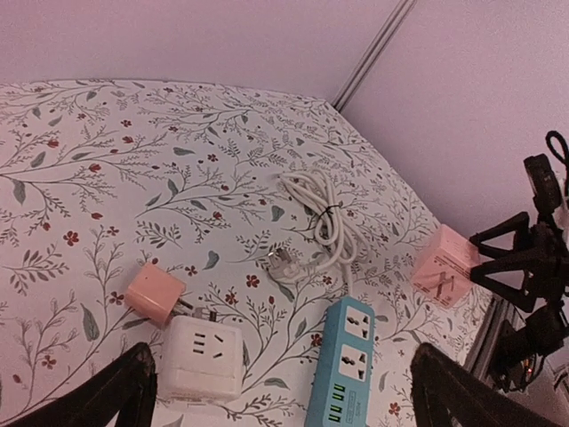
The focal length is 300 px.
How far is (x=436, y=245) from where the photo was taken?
281 millimetres

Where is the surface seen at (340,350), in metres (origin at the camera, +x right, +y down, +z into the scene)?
(0.059, 0.141, 0.278)

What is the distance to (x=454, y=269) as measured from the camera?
0.265 m

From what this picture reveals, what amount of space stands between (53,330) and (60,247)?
3.29 inches

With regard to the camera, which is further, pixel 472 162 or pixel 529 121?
pixel 472 162

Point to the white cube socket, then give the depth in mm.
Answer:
(201, 358), 190 mm

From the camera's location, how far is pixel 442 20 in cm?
61.3

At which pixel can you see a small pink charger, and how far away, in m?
(155, 294), 0.234 m

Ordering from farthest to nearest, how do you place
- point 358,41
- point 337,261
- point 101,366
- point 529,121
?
point 358,41
point 529,121
point 337,261
point 101,366

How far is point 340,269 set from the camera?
1.321ft

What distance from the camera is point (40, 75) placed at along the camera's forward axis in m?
0.355

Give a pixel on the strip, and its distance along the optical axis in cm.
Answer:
[343,363], 26.9 cm

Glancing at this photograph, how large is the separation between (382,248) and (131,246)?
379mm

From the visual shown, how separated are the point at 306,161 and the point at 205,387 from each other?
0.438 metres

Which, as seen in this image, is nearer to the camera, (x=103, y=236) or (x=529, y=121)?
(x=103, y=236)

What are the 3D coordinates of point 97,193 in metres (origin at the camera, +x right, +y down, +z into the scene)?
(-0.208, -0.018, 0.299)

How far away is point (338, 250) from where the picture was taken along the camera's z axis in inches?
15.11

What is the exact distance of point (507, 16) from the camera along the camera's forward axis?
1.600 feet

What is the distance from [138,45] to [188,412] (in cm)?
53.5

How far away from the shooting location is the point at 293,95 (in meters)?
0.757
